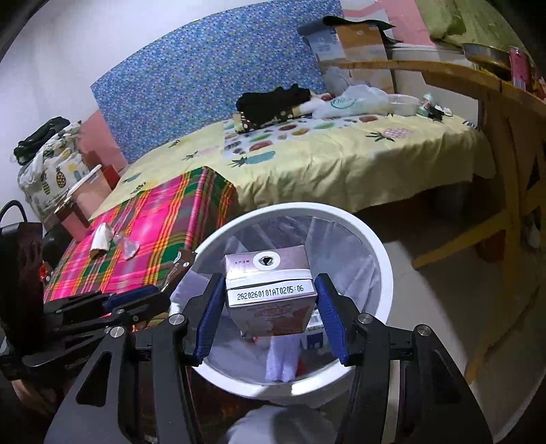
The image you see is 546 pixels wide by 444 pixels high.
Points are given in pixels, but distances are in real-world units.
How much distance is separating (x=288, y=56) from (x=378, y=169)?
111.1 cm

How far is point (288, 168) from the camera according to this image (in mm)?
571

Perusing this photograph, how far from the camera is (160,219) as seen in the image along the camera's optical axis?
390 mm

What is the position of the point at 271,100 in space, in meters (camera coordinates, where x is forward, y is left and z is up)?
(0.961, -0.023, 0.659)

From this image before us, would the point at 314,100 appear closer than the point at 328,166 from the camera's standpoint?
No

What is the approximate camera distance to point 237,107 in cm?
109.9

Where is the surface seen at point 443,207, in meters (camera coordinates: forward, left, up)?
(0.707, -0.808, 0.087)

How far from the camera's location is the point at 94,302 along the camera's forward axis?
0.136 metres

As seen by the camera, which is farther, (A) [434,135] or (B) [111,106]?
(B) [111,106]

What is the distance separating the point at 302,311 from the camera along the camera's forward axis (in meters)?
0.117

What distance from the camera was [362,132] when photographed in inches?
25.20

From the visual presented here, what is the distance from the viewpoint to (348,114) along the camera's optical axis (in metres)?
0.802

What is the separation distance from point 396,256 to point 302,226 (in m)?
0.624

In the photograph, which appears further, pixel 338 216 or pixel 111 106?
pixel 111 106

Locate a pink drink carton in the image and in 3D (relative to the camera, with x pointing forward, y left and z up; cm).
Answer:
[269, 293], at (10.8, -0.1, -3.5)

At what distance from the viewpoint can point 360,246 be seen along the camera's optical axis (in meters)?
0.227

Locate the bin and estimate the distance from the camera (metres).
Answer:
(382,252), 0.188 metres

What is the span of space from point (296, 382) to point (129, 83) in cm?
178.5

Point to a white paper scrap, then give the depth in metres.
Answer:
(100,237), 0.367 metres

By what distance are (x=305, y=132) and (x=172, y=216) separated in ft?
2.046
